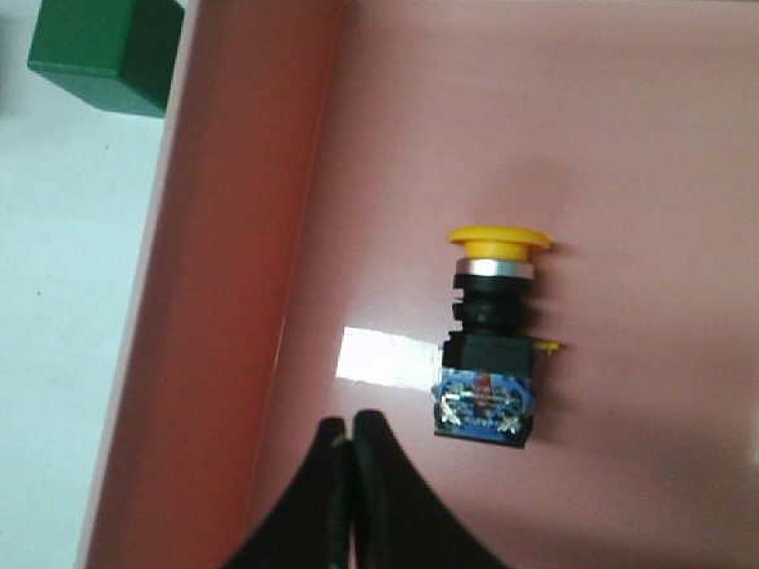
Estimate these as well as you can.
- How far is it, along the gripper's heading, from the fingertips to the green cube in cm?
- 18.4 cm.
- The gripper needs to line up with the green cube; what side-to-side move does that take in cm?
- Left 10.4 cm.
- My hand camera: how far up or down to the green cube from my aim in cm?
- Up 7.2 cm.
